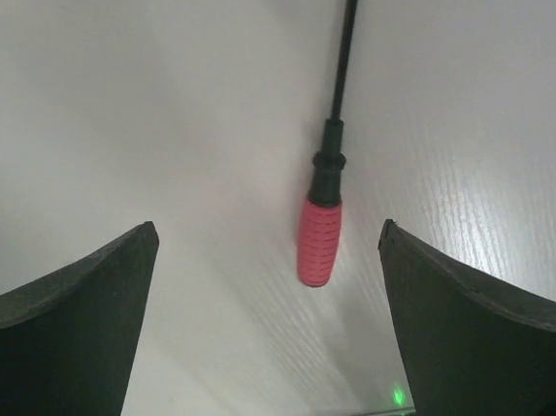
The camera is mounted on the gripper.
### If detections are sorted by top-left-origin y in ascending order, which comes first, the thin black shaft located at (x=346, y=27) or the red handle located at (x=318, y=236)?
The thin black shaft.

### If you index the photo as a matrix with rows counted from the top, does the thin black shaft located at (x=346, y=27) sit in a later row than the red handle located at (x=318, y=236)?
No.

